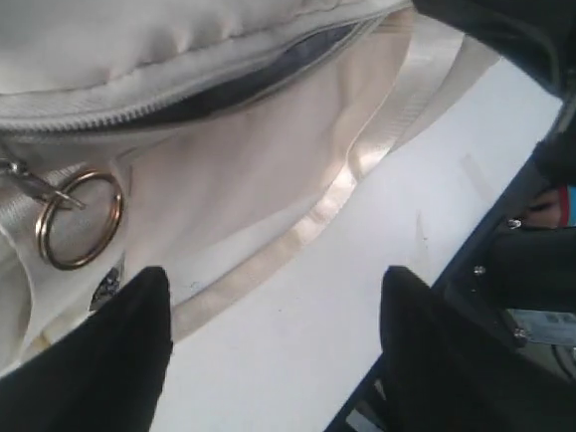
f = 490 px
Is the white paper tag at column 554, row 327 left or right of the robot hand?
right

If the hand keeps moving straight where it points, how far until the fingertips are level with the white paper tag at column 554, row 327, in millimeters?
237

